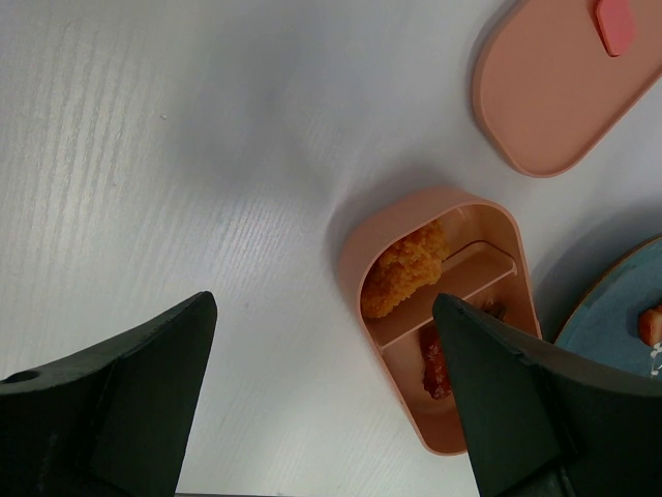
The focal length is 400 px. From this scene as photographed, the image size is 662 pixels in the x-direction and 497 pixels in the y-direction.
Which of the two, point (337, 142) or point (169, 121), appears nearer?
point (169, 121)

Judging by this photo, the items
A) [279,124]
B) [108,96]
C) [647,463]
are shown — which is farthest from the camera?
[279,124]

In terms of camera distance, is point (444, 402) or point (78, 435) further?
point (444, 402)

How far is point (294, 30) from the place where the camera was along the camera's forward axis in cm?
18.7

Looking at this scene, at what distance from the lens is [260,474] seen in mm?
294

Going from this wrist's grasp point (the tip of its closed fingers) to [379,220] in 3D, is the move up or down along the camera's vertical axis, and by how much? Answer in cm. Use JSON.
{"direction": "up", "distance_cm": 3.7}

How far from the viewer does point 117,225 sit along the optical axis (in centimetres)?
19.7

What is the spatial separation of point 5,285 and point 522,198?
29.7cm

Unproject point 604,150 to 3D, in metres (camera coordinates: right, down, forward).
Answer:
(0.184, -0.069, 0.270)

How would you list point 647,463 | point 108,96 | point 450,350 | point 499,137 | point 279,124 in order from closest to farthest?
point 647,463, point 450,350, point 108,96, point 279,124, point 499,137

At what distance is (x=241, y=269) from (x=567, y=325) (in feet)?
0.762

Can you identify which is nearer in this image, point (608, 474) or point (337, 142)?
point (608, 474)

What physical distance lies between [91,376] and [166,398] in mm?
34

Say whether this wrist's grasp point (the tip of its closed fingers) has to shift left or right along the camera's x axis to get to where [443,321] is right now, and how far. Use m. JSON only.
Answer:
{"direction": "right", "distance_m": 0.041}

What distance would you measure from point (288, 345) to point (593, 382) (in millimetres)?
203

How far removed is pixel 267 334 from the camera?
9.76 inches

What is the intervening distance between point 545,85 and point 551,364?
0.681 feet

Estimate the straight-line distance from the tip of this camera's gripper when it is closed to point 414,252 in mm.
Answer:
76

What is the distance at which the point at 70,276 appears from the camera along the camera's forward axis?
20.0 cm

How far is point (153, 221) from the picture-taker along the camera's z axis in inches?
7.94

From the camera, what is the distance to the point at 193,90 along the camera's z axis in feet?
0.605

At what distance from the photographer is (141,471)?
91 millimetres

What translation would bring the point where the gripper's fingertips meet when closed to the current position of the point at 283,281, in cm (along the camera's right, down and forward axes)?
(-2.7, -0.2, 8.7)

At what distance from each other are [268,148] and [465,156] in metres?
0.118

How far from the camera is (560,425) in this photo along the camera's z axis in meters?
0.071

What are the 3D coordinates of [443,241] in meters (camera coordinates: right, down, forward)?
(0.060, -0.006, 0.218)

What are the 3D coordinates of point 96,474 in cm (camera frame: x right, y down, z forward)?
(-4.4, 4.1, 7.4)
